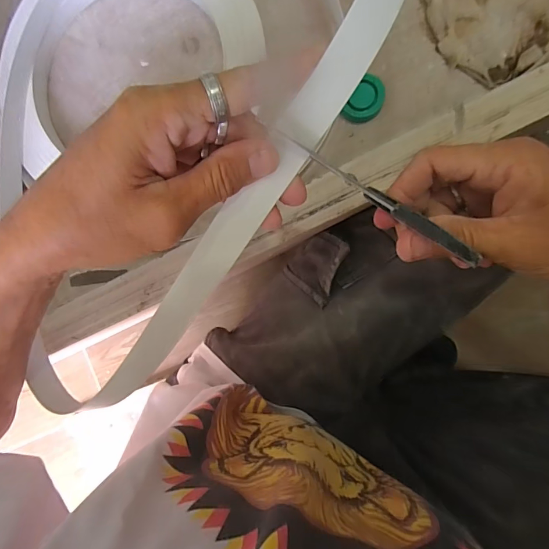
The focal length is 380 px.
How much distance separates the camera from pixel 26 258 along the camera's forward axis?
157 millimetres

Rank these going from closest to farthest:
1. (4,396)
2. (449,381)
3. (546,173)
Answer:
1. (546,173)
2. (4,396)
3. (449,381)

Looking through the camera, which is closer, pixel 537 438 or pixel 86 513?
pixel 86 513

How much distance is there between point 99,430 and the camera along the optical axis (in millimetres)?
748

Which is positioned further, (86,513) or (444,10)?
(444,10)

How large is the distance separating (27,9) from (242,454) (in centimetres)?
44.3

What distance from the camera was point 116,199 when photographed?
0.148 meters

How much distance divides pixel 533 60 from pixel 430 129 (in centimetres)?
10.2

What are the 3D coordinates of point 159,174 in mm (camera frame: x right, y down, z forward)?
(-50, -44, 158)

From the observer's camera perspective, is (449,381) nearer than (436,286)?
No

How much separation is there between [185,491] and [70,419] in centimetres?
64.5

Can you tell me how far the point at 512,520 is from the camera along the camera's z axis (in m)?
0.338

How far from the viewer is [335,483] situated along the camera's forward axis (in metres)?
0.307

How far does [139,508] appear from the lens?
218 mm

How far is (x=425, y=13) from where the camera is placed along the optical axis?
33.3cm

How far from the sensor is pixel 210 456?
30.9 cm

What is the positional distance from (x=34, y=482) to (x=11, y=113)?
0.312 metres

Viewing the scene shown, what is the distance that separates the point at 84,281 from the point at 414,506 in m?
0.341

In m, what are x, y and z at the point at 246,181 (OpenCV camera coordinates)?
(-0.014, -0.044, 0.178)

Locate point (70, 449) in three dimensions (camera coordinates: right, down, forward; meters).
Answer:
(-0.410, 0.346, 0.759)

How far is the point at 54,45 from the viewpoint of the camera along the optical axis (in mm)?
356

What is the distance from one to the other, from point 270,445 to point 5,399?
0.204 metres

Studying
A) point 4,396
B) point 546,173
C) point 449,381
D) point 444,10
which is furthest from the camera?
point 449,381
